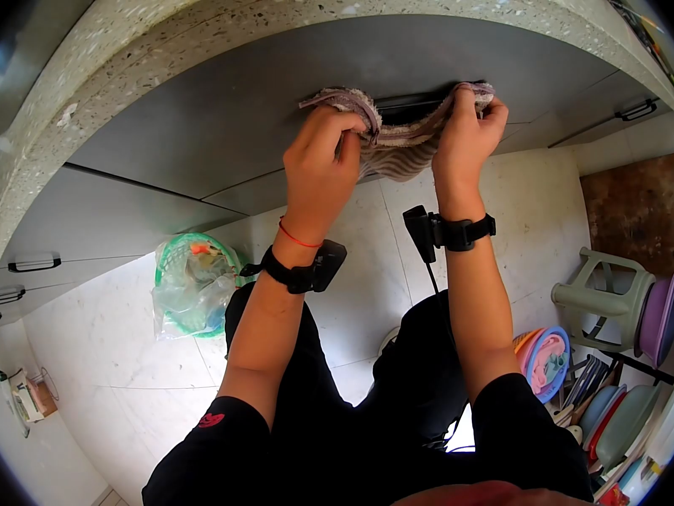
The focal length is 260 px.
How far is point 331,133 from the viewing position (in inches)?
7.79

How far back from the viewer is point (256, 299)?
0.305 m

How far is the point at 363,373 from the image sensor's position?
830mm

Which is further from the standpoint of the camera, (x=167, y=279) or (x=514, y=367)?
(x=167, y=279)

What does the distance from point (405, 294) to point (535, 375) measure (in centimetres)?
60.6

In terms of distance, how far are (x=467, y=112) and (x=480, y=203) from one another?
0.337ft

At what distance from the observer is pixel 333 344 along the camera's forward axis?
0.829 metres

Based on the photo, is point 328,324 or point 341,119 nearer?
point 341,119

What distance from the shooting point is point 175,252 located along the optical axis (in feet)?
1.995

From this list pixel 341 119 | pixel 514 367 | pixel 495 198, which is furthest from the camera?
pixel 495 198

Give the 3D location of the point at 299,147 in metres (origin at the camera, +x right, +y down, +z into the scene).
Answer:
(-0.033, -0.092, 0.212)

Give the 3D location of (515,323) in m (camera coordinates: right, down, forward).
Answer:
(0.696, 0.278, 0.809)

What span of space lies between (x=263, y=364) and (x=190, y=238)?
42.0 cm

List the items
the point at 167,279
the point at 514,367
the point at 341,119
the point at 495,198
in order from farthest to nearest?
the point at 495,198
the point at 167,279
the point at 514,367
the point at 341,119

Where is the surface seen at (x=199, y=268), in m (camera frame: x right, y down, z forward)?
(-0.381, 0.044, 0.647)

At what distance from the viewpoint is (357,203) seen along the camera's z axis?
2.679 feet

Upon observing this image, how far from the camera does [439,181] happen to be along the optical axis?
26.8 cm

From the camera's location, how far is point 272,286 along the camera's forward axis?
0.293 metres

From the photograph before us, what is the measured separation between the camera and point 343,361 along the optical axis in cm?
82.9

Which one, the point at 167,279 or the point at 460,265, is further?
the point at 167,279

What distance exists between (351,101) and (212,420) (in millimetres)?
356

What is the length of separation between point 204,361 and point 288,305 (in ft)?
2.559

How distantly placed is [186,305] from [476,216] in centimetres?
58.5
